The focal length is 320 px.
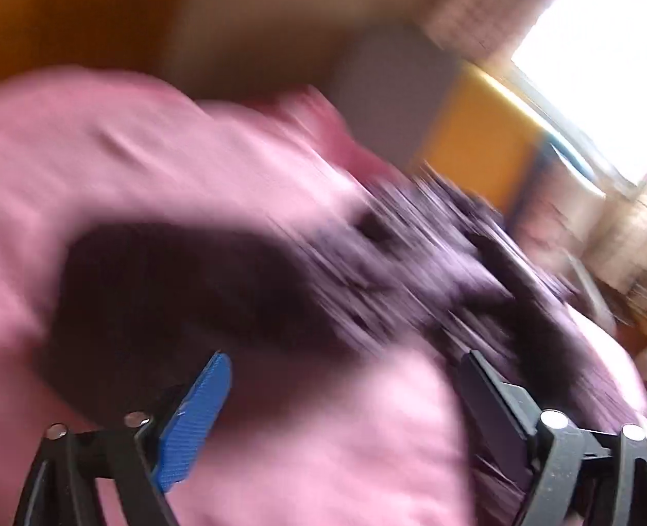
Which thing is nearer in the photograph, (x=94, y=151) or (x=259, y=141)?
(x=94, y=151)

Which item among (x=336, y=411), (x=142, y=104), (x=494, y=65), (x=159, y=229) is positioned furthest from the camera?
(x=494, y=65)

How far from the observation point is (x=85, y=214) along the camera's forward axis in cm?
25.5

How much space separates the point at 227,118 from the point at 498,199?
101.3 centimetres

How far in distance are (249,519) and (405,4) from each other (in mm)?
1484

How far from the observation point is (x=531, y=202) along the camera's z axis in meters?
1.032

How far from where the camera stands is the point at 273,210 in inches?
14.84

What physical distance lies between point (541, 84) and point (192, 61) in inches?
66.37

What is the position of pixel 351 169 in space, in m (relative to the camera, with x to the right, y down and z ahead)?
(0.090, -0.309, 1.024)

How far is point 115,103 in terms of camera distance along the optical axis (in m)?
0.404

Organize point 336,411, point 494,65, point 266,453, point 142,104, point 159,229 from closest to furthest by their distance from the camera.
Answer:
point 266,453, point 336,411, point 159,229, point 142,104, point 494,65

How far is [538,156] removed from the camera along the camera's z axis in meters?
0.987

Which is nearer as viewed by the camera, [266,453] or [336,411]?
[266,453]

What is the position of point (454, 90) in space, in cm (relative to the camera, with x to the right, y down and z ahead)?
(45.0, -61.3, 93.7)

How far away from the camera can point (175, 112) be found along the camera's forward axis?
460mm

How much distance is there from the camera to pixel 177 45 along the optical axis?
3.617 feet

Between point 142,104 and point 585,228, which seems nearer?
point 142,104

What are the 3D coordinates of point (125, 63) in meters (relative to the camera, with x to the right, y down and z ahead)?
(-0.787, -0.771, 0.874)

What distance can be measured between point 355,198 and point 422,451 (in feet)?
1.208

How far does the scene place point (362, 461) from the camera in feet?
0.657

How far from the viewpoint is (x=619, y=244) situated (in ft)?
4.100

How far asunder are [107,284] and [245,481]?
0.185 meters

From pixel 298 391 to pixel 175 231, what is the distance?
0.188 meters
